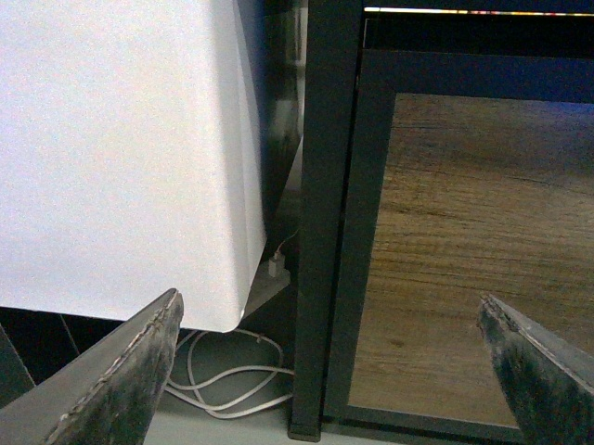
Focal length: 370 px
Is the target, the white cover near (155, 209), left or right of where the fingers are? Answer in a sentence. With the gripper as reference, the white cover near (155, 209) sits to the left.
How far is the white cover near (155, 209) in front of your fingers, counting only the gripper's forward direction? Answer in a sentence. In the gripper's forward direction, the gap from the tips to the white cover near (155, 209) measures 0.173 meters.
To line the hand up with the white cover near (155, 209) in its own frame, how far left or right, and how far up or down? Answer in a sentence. To center the white cover near (155, 209) on the tool axis, the gripper moves 0.116 meters to the left and 0.059 meters down.
